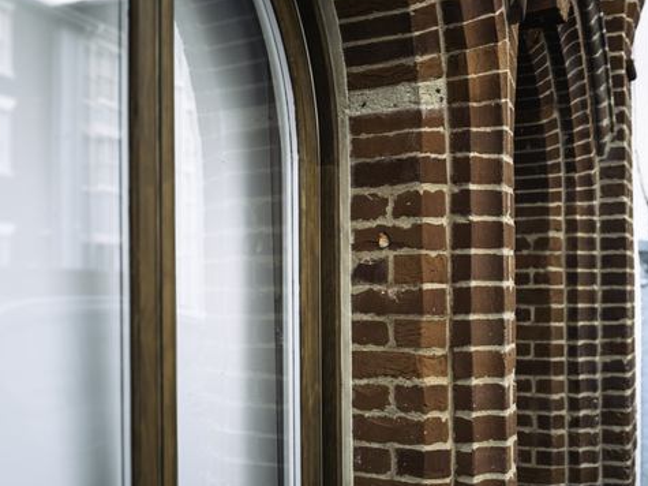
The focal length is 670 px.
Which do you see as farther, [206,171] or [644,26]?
[644,26]

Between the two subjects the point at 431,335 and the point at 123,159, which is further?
the point at 431,335

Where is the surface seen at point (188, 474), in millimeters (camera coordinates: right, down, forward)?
(-354, 605, 1718)

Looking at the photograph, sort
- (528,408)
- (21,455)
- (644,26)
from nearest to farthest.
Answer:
(21,455), (528,408), (644,26)

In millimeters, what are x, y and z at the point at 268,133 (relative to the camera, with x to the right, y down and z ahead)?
(-179, -347, 2142)

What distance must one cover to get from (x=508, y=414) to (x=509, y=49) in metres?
1.25

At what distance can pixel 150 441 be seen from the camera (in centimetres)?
144

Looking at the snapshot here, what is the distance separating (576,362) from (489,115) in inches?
86.3

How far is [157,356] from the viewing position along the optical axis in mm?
1474

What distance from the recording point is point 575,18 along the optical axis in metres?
3.64

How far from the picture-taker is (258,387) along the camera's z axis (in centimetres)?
205

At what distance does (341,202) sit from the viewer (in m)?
2.31

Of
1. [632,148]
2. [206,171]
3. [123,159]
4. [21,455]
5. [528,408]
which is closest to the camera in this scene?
[21,455]

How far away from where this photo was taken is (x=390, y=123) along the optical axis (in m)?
2.28

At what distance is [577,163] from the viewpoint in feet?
13.2

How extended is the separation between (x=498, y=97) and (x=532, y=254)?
6.00ft

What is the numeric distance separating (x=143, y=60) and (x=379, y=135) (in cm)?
102

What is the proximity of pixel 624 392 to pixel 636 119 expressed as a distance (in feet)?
7.16

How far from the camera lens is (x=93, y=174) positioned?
53.7 inches

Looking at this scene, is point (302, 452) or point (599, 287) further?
point (599, 287)

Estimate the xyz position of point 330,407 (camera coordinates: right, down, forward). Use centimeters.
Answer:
(2, 56, 226)

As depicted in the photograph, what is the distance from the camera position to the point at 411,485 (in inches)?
85.4

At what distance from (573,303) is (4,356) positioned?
351 cm
